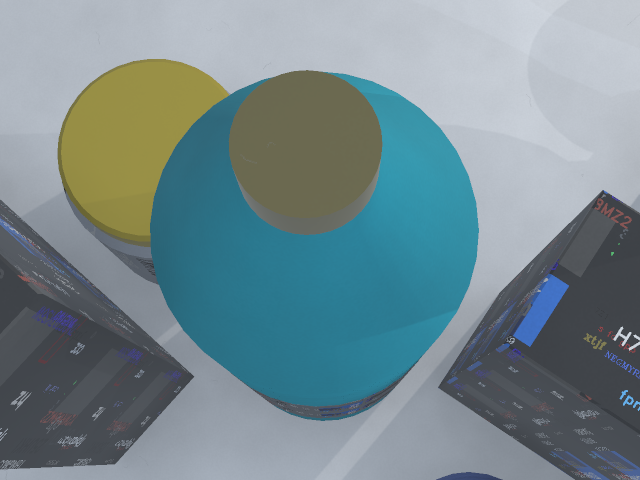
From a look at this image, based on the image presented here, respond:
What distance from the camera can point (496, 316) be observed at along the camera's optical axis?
0.419m

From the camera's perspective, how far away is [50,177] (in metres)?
0.529

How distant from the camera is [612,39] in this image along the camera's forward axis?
0.539m

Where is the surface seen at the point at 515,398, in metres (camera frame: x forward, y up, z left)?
(0.384, -0.057, -0.071)

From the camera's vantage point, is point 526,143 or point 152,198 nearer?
point 152,198

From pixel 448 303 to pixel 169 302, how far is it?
7.3 cm

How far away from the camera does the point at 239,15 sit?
54.5 cm

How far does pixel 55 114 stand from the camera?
0.536 m

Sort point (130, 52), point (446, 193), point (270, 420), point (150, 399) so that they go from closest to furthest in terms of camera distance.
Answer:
point (446, 193), point (150, 399), point (270, 420), point (130, 52)

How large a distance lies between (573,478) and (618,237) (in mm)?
217

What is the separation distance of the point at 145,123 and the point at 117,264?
0.387ft

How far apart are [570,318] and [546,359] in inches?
0.55

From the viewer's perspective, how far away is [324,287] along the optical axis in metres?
0.241

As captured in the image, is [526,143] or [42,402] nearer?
[42,402]

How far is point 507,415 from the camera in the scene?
1.443ft

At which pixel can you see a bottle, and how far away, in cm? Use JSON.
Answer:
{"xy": [315, 239], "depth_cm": 22.3}

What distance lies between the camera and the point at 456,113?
532 mm

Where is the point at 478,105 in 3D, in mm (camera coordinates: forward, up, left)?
(533, 67, -79)
